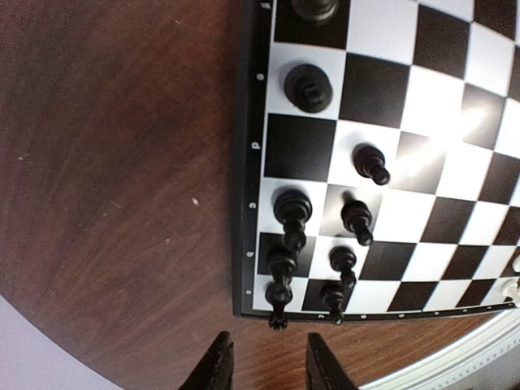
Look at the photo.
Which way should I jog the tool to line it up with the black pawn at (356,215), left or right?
right
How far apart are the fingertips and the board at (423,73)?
134 millimeters
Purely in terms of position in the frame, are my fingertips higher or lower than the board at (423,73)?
lower
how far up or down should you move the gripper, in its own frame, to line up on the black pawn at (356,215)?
27 millimeters up
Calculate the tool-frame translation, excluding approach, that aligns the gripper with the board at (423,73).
71 millimeters right, 99 millimeters up
